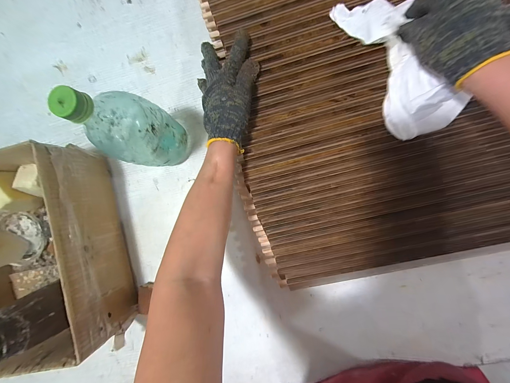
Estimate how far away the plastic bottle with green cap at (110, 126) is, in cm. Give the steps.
Endpoints: (47, 104), (189, 147)
Actual size ≈ 20.6 cm
Size in the image = √((189 - 47)² + (147 - 104)²) = 148 px
Focal length ≈ 230 px
Distance = focal length · actual size / size in the image = 230 · 20.6 / 148 = 32.0 cm
